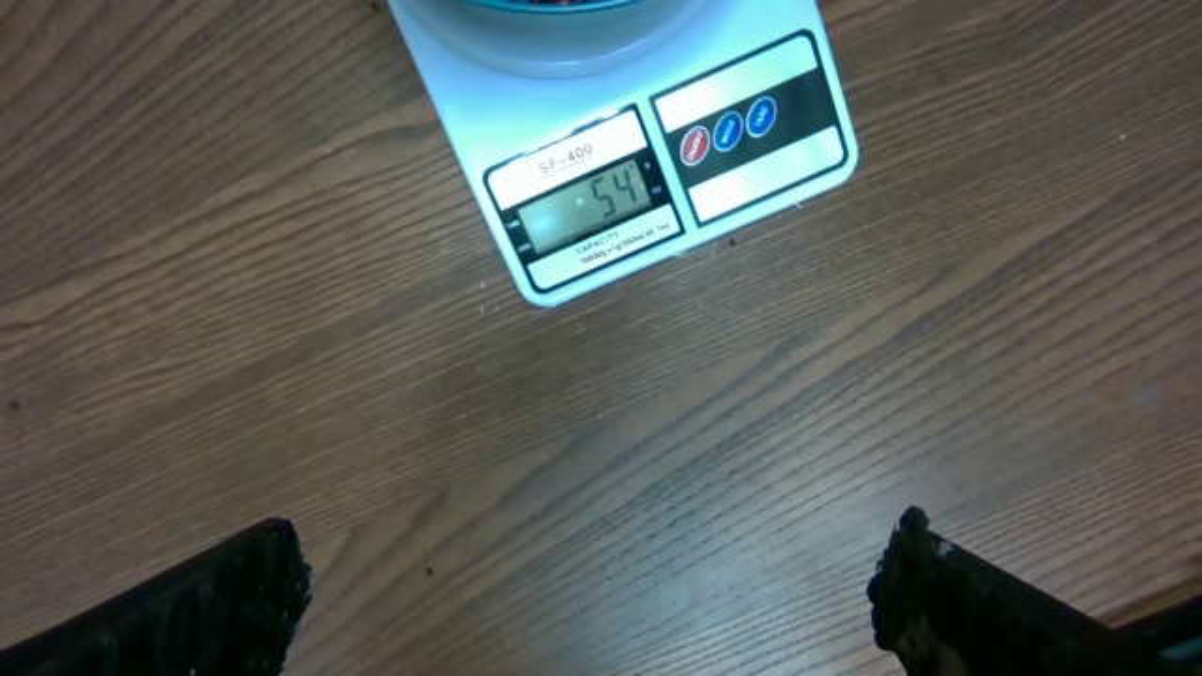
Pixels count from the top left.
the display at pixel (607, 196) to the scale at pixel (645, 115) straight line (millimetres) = 35
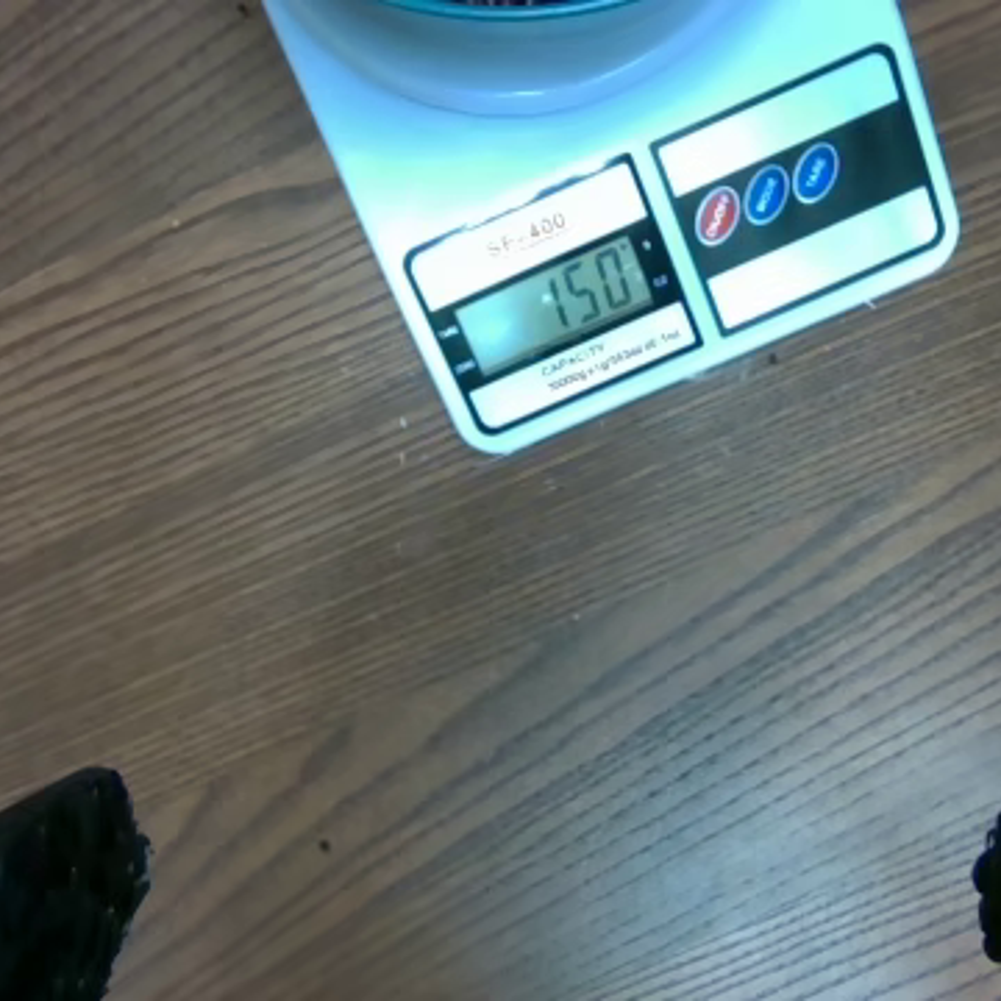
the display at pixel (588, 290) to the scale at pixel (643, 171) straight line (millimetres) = 35
